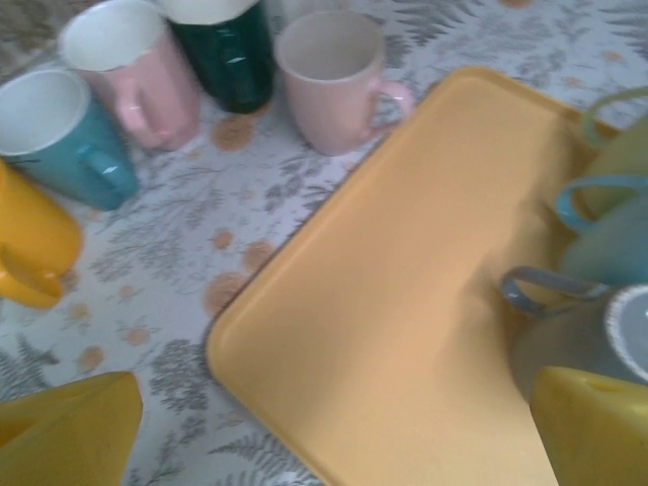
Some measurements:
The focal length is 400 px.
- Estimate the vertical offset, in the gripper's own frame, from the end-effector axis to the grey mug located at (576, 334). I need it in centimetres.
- Down by 6.1 cm
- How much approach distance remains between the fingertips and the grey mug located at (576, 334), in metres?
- Around 0.096 m
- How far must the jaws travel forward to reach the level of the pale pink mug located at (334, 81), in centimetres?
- Around 23.2 cm
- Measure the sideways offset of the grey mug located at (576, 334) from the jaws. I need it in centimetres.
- Right by 12.9 cm
